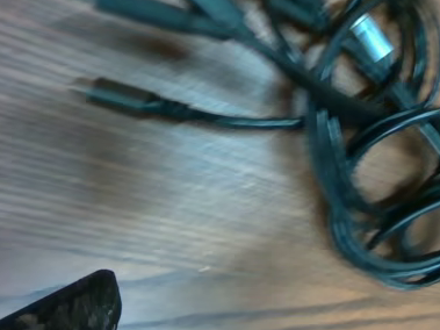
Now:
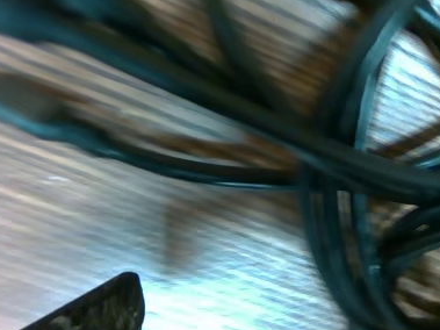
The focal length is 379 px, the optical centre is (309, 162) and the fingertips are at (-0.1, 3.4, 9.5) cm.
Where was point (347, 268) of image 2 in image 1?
[334, 161]
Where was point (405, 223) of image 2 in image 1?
[356, 137]
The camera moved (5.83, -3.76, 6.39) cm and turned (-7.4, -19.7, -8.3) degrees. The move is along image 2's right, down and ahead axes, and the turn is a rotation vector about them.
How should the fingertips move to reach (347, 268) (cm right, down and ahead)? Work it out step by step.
Match in image 1: (334, 161)
Lens distortion: small
With the camera's turn undone = (334, 161) rotated by (7.4, 19.7, 8.3) degrees = (478, 123)
Disparity in y = 123 - 268 = -145 px
Pixels from centre = 123 - 162 = -39 px
Depth = (focal length * move down - pixels from centre * move ahead) / disparity = (379 * (-3.76) - (-39) * 6.39) / (-145) = (-1425.04 - (-249.21)) / (-145) = -1175.83 / (-145) = 8.1 cm
Right of the camera = (x - centre x) * depth / focal length = (347 - 309) * 8.1 / 379 = 0.8 cm
Down from the camera = (y - centre y) * depth / focal length = (268 - 162) * 8.1 / 379 = 2.3 cm
Offset = (right, down, depth) - fingertips = (0.8, 2.3, 8.1) - (-0.1, 3.4, 9.5) = (0.9, -1.1, -1.4) cm
Would the fingertips close on that exact spot? maybe
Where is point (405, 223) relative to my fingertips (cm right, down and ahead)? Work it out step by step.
Match in image 1: (356, 137)
Lens distortion: small
With the camera's turn undone = (356, 137) rotated by (7.4, 19.7, 8.3) degrees = (510, 99)
Disparity in y = 99 - 223 = -124 px
Pixels from centre = 99 - 162 = -63 px
Depth = (focal length * move down - pixels from centre * move ahead) / disparity = (379 * (-3.76) - (-63) * 6.39) / (-124) = (-1425.04 - (-402.57)) / (-124) = -1022.47 / (-124) = 8.2 cm
Right of the camera = (x - centre x) * depth / focal length = (405 - 309) * 8.2 / 379 = 2.1 cm
Down from the camera = (y - centre y) * depth / focal length = (223 - 162) * 8.2 / 379 = 1.3 cm
Offset = (right, down, depth) - fingertips = (2.1, 1.3, 8.2) - (-0.1, 3.4, 9.5) = (2.2, -2.1, -1.3) cm
Would the fingertips close on that exact spot? no
